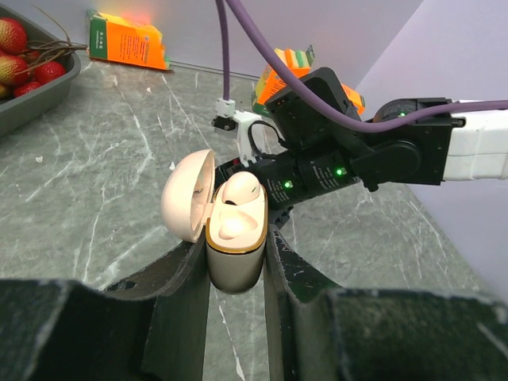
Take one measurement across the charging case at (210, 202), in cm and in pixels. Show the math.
True span ≈ 5.0 cm
Opposite edges: (178, 163), (262, 264)
Apparent span = √((262 − 178)² + (264 − 163)²) = 131 px
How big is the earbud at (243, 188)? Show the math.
True span ≈ 1.5 cm
Opposite edges: (225, 188), (259, 188)
Apparent span = 259 − 225 = 34 px
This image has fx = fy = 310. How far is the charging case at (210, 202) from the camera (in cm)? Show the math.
Distance = focal length × true span ÷ apparent span = 310 × 5.0 ÷ 131 = 11.8 cm
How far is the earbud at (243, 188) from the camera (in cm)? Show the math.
Distance = focal length × true span ÷ apparent span = 310 × 1.5 ÷ 34 = 13.7 cm
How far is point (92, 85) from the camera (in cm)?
53.1
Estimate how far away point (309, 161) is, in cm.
31.9
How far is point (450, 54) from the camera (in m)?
0.737
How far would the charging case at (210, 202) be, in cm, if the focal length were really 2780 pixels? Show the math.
Distance = focal length × true span ÷ apparent span = 2780 × 5.0 ÷ 131 = 106.1 cm
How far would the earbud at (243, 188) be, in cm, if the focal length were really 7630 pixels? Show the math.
Distance = focal length × true span ÷ apparent span = 7630 × 1.5 ÷ 34 = 336.6 cm
